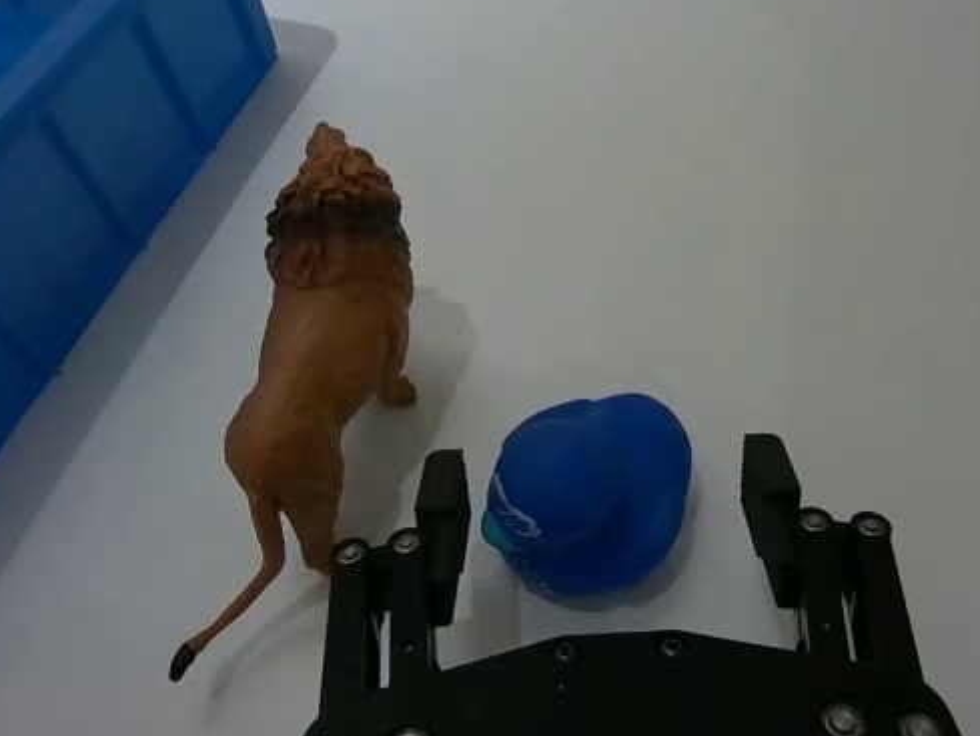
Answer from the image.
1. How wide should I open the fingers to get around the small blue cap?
The small blue cap has a width of 47 mm.
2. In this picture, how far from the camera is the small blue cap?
The camera sees the small blue cap at a depth of 174 mm.
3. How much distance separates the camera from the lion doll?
The distance from the camera to the lion doll is 175 mm.
